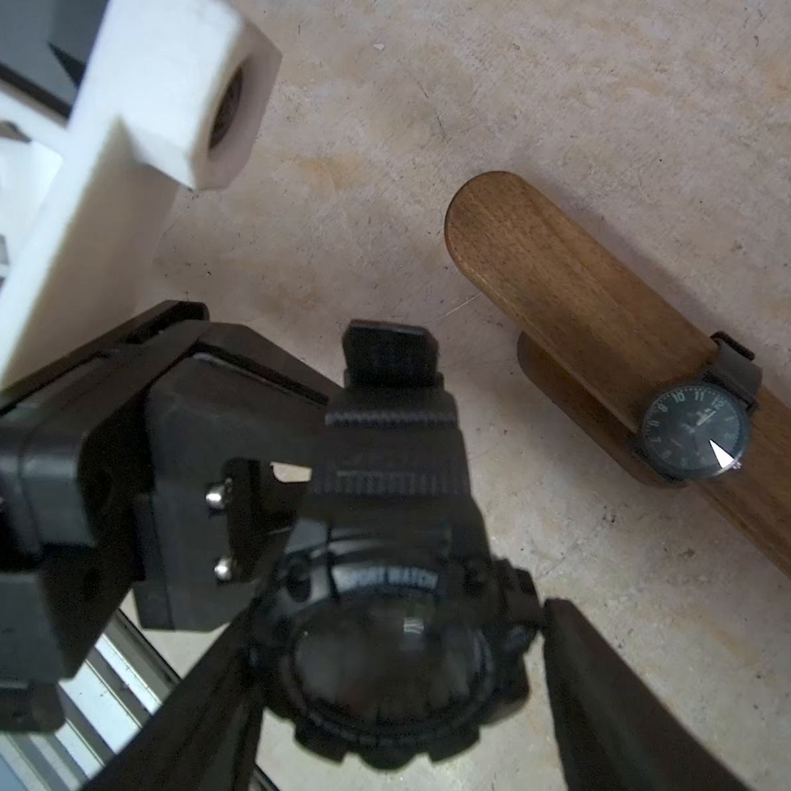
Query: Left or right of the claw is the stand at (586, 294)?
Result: right
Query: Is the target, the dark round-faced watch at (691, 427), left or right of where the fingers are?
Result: right
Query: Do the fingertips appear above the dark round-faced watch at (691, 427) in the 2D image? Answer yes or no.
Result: no
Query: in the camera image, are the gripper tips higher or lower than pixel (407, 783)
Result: higher
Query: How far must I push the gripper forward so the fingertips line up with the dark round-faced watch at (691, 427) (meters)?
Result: approximately 0.100 m
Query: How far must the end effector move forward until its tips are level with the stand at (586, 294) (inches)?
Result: approximately 5.4 in
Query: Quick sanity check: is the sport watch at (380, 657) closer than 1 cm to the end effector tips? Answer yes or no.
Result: no
